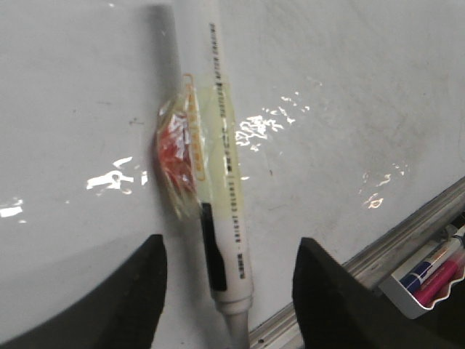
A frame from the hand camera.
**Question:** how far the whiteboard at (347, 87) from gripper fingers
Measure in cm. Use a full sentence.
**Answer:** The straight-line distance between the gripper tips and the whiteboard is 12.6 cm.

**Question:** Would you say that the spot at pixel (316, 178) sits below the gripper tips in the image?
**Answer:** No.

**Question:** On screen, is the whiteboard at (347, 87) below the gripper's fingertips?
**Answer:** No.

